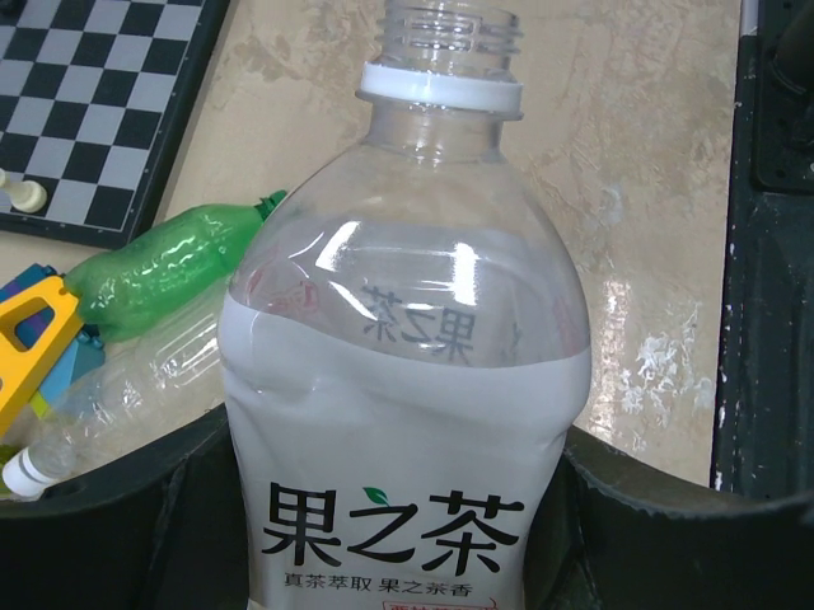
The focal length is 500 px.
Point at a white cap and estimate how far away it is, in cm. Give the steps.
Position in the image: (411, 85)
Edge pixels: (362, 78), (520, 100)
Size in the image = √((520 − 362)² + (100 − 78)²) = 160 px
Actual size ≈ 2.9 cm
Distance from the camera = focal length × actual size ÷ size in the image = 500 × 2.9 ÷ 160 = 9.1 cm
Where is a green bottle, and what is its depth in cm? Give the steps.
Position in the image: (131, 286)
Edge pixels: (167, 222), (201, 291)
Size in the image = √((201 − 167)² + (291 − 222)²) = 77 px
Actual size ≈ 5.2 cm
Distance from the camera = focal length × actual size ÷ size in the image = 500 × 5.2 ÷ 77 = 33.8 cm
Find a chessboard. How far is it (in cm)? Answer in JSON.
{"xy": [103, 75], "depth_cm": 42.2}
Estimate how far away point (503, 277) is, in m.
0.085
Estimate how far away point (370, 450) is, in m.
0.086
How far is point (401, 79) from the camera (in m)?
0.083
